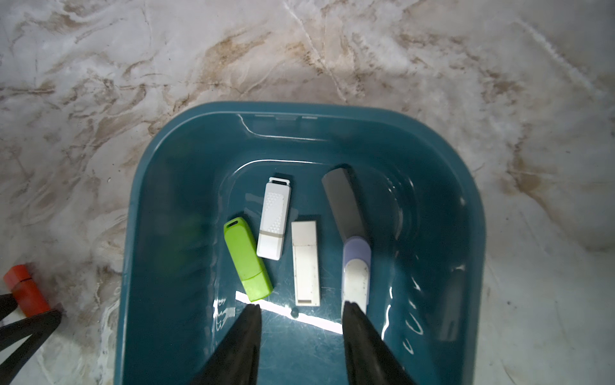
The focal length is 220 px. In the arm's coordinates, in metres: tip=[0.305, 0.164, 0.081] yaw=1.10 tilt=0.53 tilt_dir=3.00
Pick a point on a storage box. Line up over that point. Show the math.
Storage box: at (166, 267)
Spot straight below the gripper: (320, 272)
Gap right in the image ≈ -0.090 m
Gap up in the image ≈ 0.008 m
Image right, in the arm's axes = (cos(yaw), sin(yaw)) = (cos(1.10), sin(1.10)) = (0.454, 0.891)
Image up, in the arm's axes = (-sin(yaw), cos(yaw)) = (-0.891, 0.454)
Move = gap right × image right + gap up × image up = -0.090 × (0.454, 0.891) + 0.008 × (-0.891, 0.454) = (-0.048, -0.077) m
Goal = tip + move = (0.305, 0.164) + (-0.048, -0.077) = (0.257, 0.087) m
Distance to move = √((-0.048)² + (-0.077)²) = 0.091 m
Lined up before moving (within 0.02 m)? 0.091 ≥ 0.02, so no
